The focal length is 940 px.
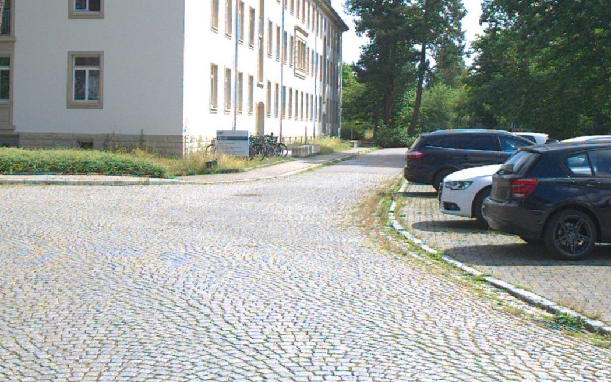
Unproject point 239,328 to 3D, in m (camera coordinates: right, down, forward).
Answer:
(-0.50, 0.99, 7.18)

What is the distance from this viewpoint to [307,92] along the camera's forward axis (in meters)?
75.0

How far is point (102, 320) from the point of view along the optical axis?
7460 millimetres

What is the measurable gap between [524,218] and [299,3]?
58.9m

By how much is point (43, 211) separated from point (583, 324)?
1051 centimetres

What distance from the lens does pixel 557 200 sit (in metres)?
12.1

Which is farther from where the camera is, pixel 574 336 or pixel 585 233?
pixel 585 233

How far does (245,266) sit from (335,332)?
11.0ft

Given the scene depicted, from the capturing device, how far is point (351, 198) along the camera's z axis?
21.0 metres

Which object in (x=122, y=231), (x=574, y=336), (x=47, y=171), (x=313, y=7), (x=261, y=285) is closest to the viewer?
(x=574, y=336)

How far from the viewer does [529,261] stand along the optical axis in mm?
11876

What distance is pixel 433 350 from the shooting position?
22.0ft

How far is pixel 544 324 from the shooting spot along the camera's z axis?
323 inches

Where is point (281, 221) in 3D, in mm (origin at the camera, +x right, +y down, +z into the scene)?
(-389, 474, 15424)

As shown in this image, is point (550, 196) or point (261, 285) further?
point (550, 196)

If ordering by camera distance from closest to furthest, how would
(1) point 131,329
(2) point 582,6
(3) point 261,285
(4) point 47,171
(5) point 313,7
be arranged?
(1) point 131,329 → (3) point 261,285 → (4) point 47,171 → (2) point 582,6 → (5) point 313,7

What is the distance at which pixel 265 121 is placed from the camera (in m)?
56.4

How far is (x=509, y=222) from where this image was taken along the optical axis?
40.9 ft

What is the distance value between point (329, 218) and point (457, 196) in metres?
2.18

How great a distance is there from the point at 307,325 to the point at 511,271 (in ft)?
14.6

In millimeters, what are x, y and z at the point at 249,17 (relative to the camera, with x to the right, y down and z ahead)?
(-3036, -9035, 50865)

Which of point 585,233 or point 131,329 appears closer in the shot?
point 131,329

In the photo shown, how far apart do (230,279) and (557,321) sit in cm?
309
